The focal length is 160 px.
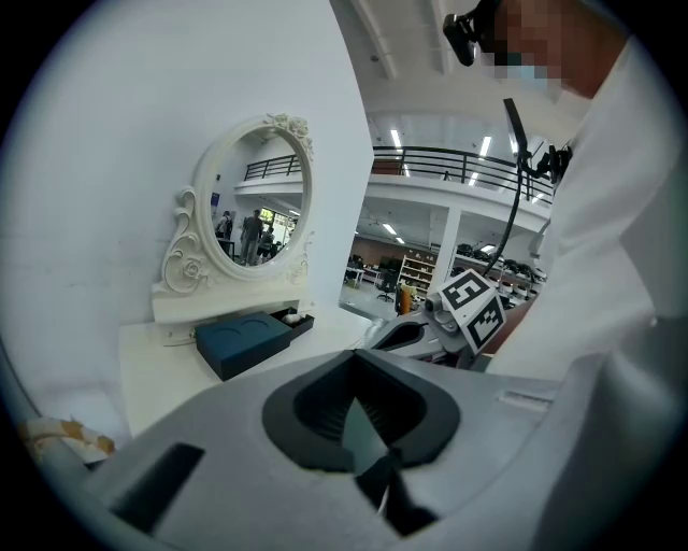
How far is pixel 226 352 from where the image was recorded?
0.988ft

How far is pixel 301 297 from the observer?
0.784m

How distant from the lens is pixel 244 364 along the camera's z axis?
0.335 meters

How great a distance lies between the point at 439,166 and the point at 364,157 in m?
2.824

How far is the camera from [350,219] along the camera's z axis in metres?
1.302

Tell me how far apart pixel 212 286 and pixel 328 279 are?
0.825 metres

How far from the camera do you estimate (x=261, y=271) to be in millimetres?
656

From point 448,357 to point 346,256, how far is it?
127.8cm

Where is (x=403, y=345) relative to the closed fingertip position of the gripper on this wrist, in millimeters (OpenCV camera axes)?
(69, 47, 100)

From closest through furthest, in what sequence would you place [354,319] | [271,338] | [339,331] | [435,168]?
[271,338] < [339,331] < [354,319] < [435,168]

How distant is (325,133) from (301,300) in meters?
0.895

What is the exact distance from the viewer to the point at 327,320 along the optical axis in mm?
802

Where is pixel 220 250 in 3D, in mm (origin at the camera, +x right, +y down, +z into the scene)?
(-438, -83, 473)

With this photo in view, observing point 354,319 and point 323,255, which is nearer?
point 354,319

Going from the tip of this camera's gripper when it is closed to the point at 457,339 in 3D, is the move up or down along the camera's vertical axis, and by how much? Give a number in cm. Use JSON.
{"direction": "down", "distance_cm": 3.0}

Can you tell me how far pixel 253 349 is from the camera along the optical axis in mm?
357

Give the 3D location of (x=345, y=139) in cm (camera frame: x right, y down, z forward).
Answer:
(-1.7, -88.6, 88.7)

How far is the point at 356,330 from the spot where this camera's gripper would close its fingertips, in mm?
704

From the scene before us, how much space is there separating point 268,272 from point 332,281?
66.3cm

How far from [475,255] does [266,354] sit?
143.63 inches

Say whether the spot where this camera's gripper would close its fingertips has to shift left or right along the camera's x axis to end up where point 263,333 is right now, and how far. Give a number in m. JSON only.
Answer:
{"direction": "left", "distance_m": 0.255}

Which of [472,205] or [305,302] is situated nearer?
[305,302]

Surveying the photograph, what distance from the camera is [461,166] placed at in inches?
103.81

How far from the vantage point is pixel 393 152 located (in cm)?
322.3

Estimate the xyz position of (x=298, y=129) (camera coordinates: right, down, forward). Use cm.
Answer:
(-21.3, -61.9, 54.3)

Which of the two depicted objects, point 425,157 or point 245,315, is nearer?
point 245,315

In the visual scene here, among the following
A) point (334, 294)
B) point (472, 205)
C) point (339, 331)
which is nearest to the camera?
point (339, 331)
